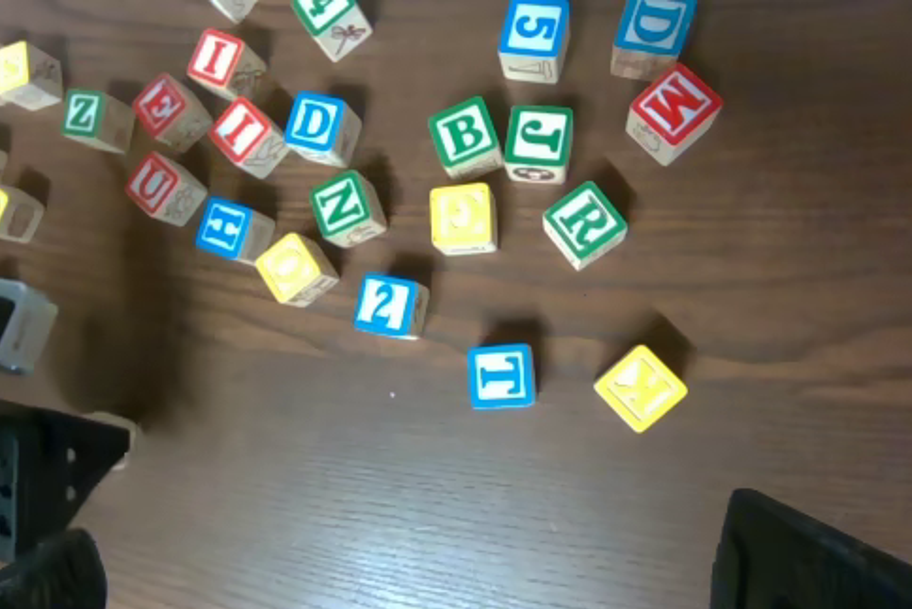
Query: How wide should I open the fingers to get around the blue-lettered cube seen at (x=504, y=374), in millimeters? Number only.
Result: 32
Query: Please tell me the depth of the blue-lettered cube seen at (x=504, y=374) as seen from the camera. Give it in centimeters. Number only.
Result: 30.0
